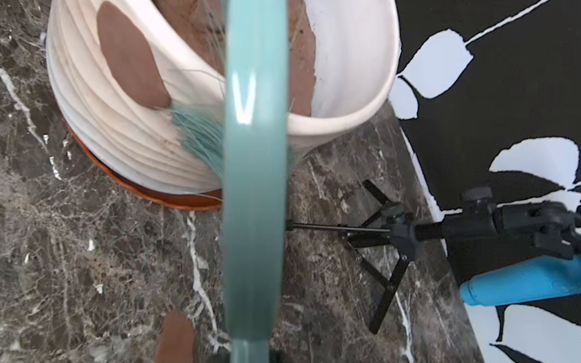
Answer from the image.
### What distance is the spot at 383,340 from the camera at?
Around 0.432 m.

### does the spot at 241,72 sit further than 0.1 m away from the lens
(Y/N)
N.

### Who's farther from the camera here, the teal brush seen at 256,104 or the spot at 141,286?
The spot at 141,286.

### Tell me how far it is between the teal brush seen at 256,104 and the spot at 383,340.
Around 0.423 m.

